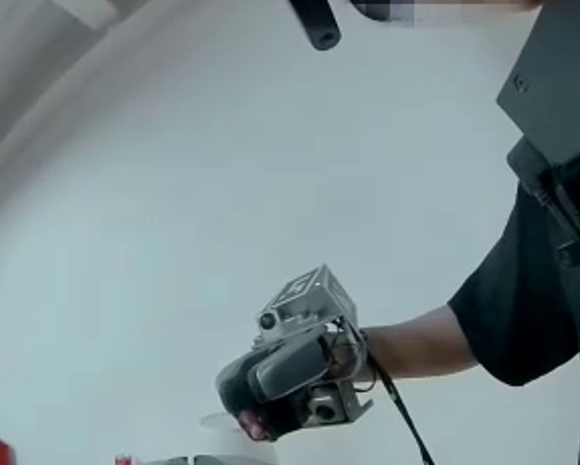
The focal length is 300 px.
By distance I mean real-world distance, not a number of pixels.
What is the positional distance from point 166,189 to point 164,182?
29 millimetres

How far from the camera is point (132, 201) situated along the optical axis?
1063 millimetres

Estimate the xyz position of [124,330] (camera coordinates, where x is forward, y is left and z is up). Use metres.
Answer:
(0.928, 0.580, -0.340)

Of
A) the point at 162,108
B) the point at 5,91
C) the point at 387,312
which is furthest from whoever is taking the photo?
the point at 5,91

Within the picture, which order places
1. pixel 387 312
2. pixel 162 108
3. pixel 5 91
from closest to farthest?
pixel 387 312, pixel 162 108, pixel 5 91

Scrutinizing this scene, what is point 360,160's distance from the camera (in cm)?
88.0

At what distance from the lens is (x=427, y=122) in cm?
86.0

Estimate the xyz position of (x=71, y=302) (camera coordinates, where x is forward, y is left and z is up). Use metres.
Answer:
(1.033, 0.906, -0.268)

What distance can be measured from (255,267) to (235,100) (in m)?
0.592

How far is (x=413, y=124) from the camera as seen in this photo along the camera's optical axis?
0.869m

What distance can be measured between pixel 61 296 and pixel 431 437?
1.436 m

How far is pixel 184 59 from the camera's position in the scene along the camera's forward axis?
1170mm

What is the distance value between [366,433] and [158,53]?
1604 millimetres

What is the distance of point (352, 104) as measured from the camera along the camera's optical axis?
36.64 inches

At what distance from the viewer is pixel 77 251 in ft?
3.582

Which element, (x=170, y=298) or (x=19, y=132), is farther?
(x=19, y=132)

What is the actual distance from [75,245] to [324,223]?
40.57 inches

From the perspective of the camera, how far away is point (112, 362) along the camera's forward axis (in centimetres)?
90.4

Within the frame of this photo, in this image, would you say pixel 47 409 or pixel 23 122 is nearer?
pixel 47 409

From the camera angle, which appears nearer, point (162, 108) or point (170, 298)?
point (170, 298)

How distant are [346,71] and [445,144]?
14.41 inches

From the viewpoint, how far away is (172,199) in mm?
1012

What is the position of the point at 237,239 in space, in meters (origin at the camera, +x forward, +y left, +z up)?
(0.910, 0.154, -0.019)
